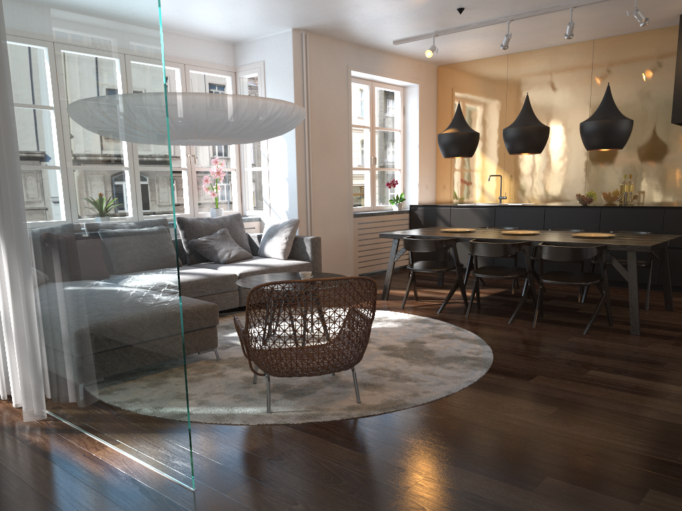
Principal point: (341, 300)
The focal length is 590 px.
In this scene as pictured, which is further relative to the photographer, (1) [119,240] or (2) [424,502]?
(1) [119,240]

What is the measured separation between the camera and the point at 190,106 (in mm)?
3122

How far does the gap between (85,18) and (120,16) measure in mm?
253

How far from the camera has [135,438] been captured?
2.52m

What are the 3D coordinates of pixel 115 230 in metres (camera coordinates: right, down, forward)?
(-0.90, -0.28, 2.36)

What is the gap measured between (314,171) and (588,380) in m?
4.13

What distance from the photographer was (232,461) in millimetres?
2518

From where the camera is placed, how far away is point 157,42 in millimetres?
1984

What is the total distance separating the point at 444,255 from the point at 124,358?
473cm

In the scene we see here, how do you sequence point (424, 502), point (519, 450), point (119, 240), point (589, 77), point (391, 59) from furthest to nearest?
1. point (391, 59)
2. point (589, 77)
3. point (519, 450)
4. point (119, 240)
5. point (424, 502)

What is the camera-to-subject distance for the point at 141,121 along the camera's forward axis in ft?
6.95

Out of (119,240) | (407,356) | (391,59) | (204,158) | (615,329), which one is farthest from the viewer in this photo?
(204,158)

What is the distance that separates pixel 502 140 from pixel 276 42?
327 centimetres

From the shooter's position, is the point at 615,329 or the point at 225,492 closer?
the point at 225,492

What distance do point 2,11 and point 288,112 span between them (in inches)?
58.9

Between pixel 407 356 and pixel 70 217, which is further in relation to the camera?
pixel 407 356

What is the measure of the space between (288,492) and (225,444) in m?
0.54

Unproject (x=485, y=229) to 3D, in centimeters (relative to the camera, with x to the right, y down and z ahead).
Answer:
(152, -75, 622)

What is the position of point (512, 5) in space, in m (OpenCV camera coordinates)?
(1.61, -2.76, 5.53)

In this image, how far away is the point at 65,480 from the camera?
7.80 ft

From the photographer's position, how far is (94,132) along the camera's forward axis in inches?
92.6

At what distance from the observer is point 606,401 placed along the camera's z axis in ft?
10.3

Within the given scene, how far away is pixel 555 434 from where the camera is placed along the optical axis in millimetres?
2724
